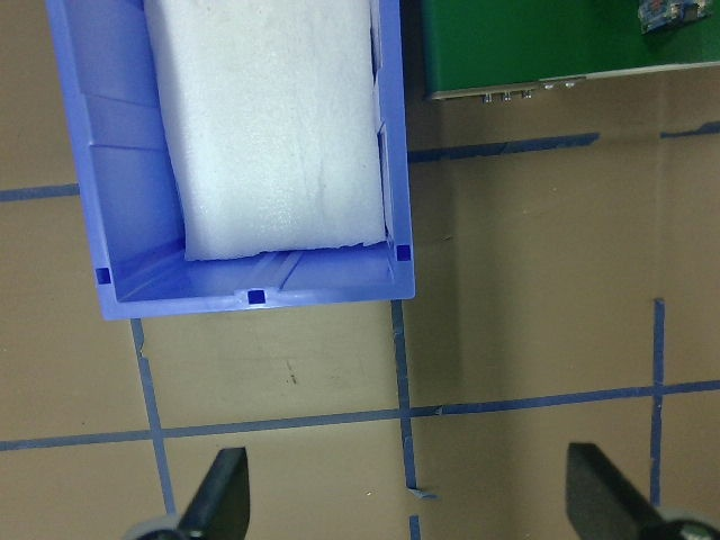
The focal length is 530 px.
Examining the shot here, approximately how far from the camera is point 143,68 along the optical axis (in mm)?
398

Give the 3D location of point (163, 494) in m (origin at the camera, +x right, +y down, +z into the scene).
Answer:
(-0.212, 0.230, 0.537)

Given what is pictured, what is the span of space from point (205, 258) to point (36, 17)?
23.9 cm

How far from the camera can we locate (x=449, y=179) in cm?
46.1

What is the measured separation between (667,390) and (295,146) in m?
0.425

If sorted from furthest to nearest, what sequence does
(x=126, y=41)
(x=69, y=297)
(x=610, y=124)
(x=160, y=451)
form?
1. (x=160, y=451)
2. (x=69, y=297)
3. (x=610, y=124)
4. (x=126, y=41)

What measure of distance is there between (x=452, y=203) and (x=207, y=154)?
8.33 inches

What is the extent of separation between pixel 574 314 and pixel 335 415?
0.249 m

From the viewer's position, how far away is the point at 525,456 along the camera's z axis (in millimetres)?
529

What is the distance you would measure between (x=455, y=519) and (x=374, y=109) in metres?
0.418

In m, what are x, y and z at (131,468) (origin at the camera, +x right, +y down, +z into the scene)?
(-0.242, 0.200, 0.530)

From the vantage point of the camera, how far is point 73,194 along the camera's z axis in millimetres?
462

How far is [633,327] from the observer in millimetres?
497

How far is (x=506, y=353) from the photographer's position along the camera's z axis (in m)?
0.502

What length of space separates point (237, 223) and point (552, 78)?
0.874 feet

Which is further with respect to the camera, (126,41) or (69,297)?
(69,297)

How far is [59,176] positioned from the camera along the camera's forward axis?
45.8 centimetres

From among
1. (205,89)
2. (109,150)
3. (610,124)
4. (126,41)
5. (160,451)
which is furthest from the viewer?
(160,451)

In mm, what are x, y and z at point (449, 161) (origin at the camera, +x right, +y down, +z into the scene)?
(70, -95, 457)

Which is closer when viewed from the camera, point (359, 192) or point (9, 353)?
point (359, 192)

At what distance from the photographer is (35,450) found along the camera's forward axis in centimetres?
52.5

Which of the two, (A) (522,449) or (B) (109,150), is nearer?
(B) (109,150)

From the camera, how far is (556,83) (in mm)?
381
